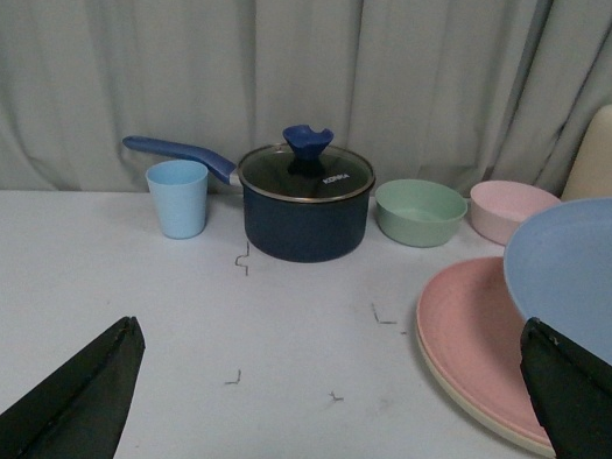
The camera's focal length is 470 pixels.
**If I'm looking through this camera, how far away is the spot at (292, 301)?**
0.507 m

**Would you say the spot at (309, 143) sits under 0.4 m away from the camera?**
no

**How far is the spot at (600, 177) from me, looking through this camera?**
0.609 m

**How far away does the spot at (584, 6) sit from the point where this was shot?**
0.552 m

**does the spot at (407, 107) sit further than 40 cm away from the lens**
yes

